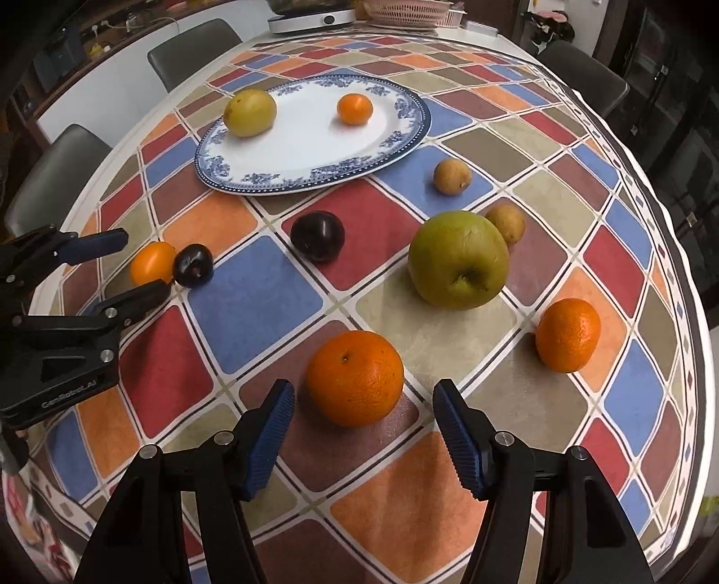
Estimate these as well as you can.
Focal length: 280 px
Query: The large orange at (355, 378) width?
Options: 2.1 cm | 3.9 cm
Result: 3.9 cm
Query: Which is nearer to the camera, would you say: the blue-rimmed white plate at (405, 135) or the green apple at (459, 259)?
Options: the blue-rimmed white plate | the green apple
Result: the green apple
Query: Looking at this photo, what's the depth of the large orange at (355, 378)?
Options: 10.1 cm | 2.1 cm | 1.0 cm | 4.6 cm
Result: 10.1 cm
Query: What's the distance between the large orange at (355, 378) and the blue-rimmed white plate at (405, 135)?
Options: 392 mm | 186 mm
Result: 186 mm
